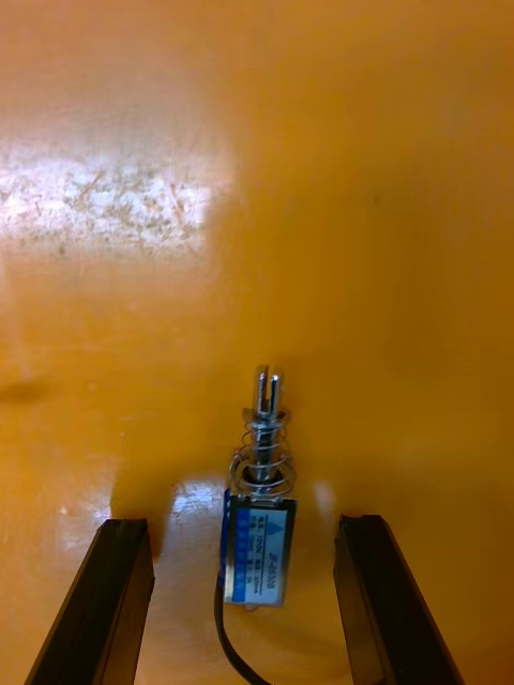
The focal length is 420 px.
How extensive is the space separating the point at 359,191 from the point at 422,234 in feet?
0.052

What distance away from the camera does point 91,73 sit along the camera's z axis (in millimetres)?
75

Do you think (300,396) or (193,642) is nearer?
(300,396)

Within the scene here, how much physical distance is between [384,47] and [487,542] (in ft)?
0.381

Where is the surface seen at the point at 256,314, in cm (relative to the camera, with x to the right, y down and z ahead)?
(0.2, -0.4, 8.8)

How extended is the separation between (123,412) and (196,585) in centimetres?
5.2

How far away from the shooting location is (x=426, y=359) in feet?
0.302

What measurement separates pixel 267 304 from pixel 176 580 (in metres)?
0.076

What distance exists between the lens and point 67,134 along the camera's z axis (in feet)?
0.256

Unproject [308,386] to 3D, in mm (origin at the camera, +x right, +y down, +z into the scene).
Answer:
(14, 12, 93)

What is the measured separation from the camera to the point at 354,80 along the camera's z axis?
0.077m

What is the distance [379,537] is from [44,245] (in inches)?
3.64

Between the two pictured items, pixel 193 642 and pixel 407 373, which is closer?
pixel 407 373

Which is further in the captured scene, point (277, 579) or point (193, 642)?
point (193, 642)

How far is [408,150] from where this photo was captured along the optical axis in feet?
0.264

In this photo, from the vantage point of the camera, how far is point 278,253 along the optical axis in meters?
0.085

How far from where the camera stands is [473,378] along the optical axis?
94 millimetres

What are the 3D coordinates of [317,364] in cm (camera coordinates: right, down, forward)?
(1.5, 0.7, 9.2)

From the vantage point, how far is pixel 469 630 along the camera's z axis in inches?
4.54

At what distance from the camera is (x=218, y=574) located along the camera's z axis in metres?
0.100
